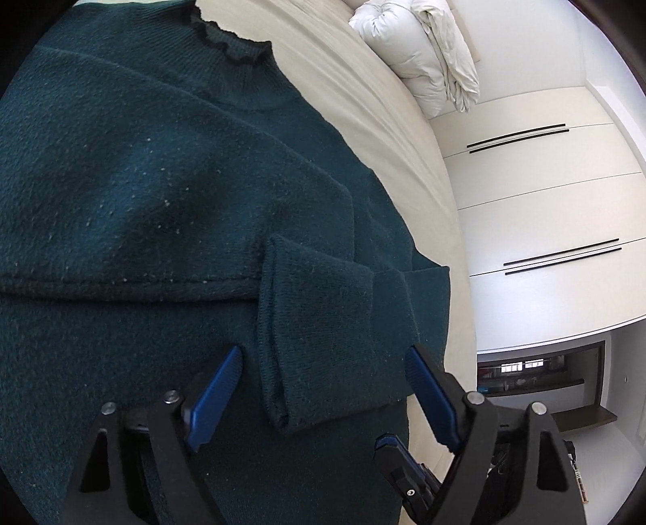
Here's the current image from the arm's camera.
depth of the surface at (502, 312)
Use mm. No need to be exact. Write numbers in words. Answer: One thousand two hundred fifty millimetres.
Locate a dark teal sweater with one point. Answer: (141, 181)
